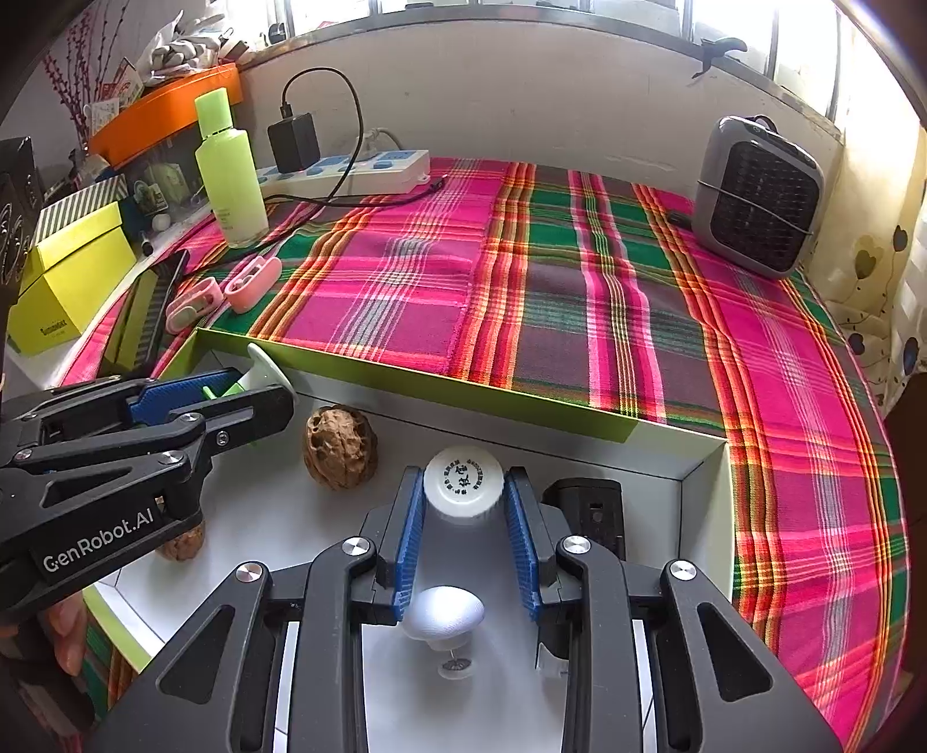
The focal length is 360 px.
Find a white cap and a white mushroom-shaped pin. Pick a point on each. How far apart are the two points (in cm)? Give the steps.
White cap: pixel (462, 476), depth ≈ 11.5 cm
White mushroom-shaped pin: pixel (442, 616), depth ≈ 8.5 cm
Difference in the image plane ≈ 3.5 cm
Depth difference = 11.5 − 8.5 = 3.0 cm
Distance = √(difference in the image plane² + depth difference²) = √(3.5² + 3.0²) = 4.6 cm
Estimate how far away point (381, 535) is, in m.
0.084
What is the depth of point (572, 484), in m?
0.110
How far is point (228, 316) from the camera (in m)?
0.201
